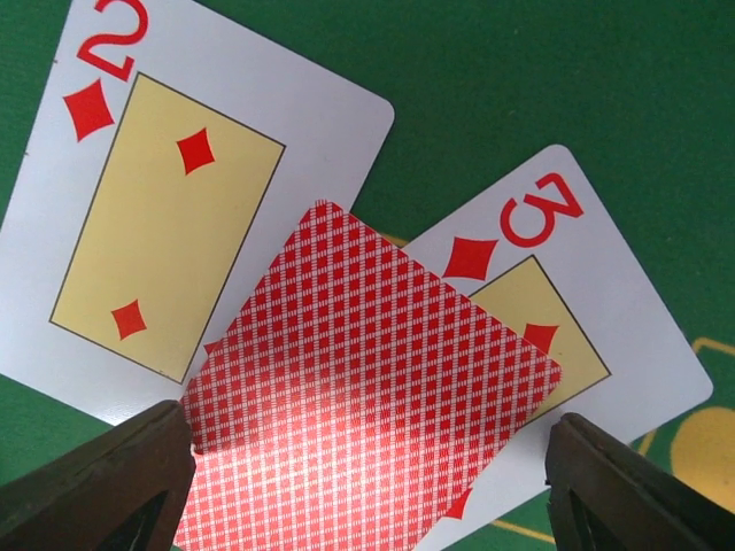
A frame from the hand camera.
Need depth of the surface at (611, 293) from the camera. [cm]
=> 9.0 centimeters
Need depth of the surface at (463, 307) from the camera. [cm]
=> 9.1 centimeters
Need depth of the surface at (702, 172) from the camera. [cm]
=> 8.4 centimeters
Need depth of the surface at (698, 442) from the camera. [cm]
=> 9.6 centimeters
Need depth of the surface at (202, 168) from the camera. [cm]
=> 8.8 centimeters
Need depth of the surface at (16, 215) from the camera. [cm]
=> 9.1 centimeters
